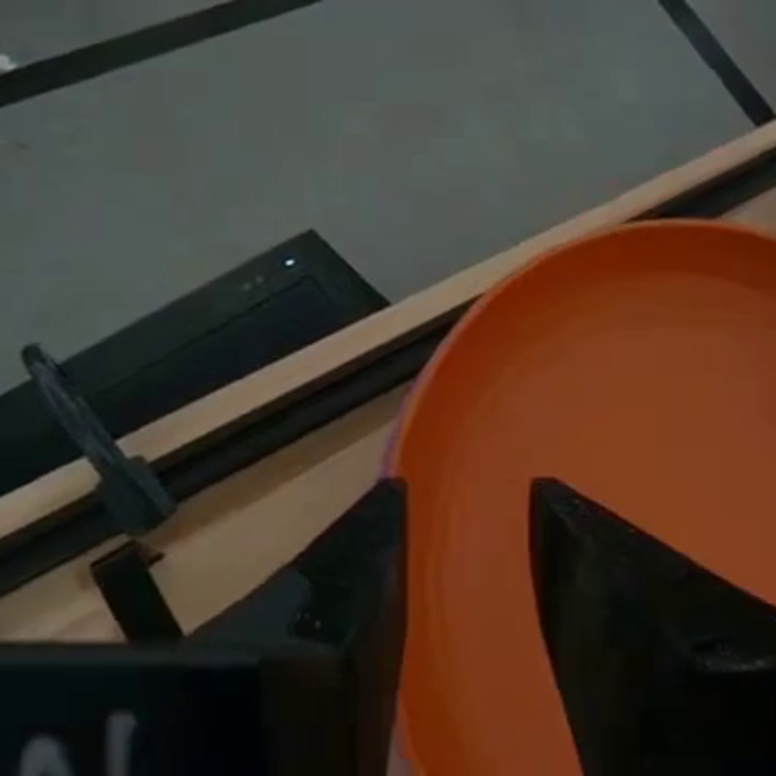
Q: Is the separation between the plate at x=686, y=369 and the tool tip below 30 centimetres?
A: yes
